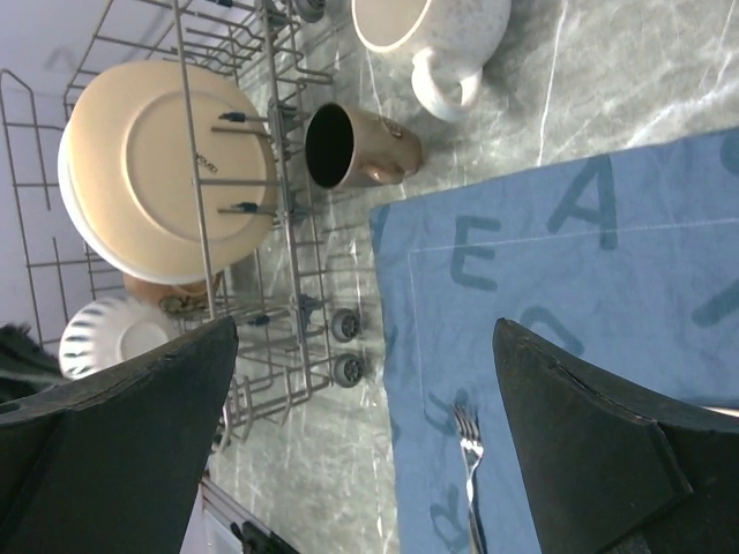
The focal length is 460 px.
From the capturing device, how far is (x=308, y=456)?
1.925ft

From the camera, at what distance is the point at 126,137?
0.366 meters

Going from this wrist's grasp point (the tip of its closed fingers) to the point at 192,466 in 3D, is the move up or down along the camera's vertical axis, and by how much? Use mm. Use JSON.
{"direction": "down", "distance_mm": 31}

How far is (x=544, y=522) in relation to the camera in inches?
4.09

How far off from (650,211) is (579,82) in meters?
0.096

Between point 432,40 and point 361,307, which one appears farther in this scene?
point 361,307

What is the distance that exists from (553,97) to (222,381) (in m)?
0.280

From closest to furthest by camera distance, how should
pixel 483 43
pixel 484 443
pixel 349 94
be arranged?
pixel 483 43, pixel 484 443, pixel 349 94

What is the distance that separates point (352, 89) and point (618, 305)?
0.320 m

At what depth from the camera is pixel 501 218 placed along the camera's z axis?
0.339m

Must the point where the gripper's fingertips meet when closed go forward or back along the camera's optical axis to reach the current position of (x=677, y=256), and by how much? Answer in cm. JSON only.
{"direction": "forward", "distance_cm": 10.5}

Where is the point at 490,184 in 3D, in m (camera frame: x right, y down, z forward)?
(0.085, -0.069, 0.343)

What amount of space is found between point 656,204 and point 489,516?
275mm

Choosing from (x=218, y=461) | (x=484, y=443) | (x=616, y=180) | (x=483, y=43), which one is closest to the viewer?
(x=616, y=180)

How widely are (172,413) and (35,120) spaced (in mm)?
851

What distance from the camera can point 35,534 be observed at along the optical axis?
0.226 feet

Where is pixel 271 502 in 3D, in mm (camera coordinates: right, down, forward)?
(-162, 347, 685)

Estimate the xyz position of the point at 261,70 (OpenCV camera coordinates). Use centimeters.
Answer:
(-14.7, -25.7, 56.9)

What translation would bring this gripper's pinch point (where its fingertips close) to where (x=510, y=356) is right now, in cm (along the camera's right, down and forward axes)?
(4.3, 0.5, -2.0)

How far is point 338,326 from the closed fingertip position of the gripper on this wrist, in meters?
0.311

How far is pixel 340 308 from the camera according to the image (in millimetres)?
503

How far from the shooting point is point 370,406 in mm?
482

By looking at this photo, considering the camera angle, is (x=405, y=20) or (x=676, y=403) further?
(x=405, y=20)

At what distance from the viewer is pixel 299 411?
59.3 cm

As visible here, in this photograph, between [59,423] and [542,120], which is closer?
[59,423]

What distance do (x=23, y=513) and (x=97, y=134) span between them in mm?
369

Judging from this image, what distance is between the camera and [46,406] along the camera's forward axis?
0.078 m
